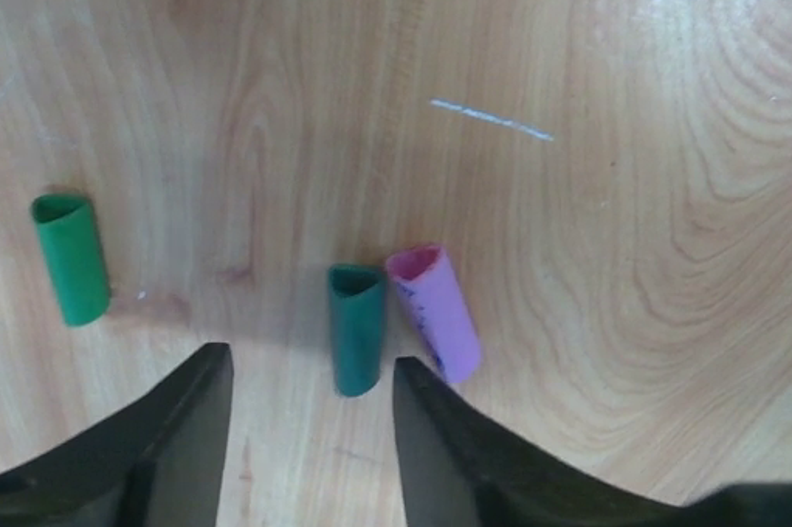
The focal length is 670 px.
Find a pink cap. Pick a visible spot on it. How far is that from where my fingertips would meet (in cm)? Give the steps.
Where the fingertips would meet: pixel (309, 361), depth ≈ 14.9 cm
Pink cap: pixel (422, 275), depth ≈ 13.3 cm
Ahead = object depth − fingertip depth = 13.3 − 14.9 = -1.6 cm
Right of the fingertips ≈ 2.2 cm
Down from the fingertips ≈ -1.9 cm
Total distance = √(ahead² + right² + down²) = √((-1.6)² + 2.2² + (-1.9)²) = 3.3 cm
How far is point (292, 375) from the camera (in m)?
0.171
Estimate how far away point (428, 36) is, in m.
0.114
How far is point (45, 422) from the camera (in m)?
0.202
